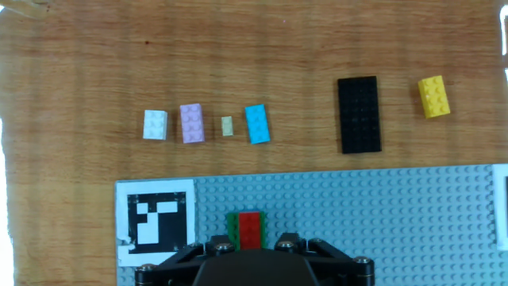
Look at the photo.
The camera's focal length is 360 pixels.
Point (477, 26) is 0.0 centimeters above the tabletop.
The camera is 30.9 centimeters above the tabletop.
